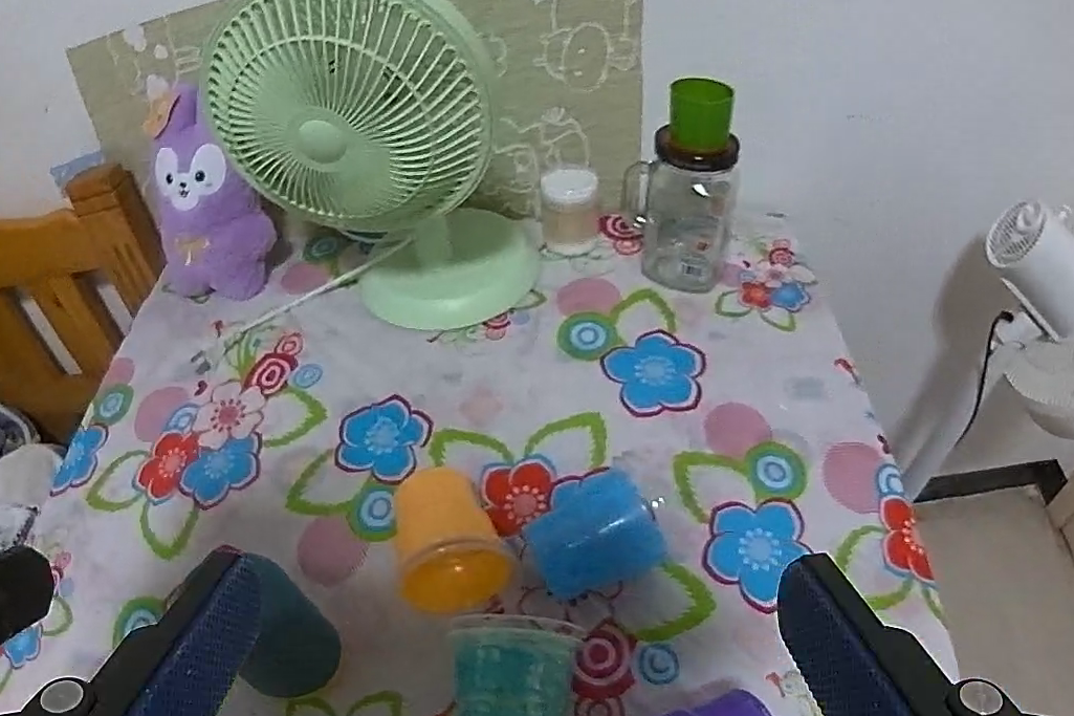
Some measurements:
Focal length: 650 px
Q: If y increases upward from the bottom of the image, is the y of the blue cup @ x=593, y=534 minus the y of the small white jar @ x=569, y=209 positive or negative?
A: negative
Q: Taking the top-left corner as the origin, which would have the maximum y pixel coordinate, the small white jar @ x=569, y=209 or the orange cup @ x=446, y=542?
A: the orange cup
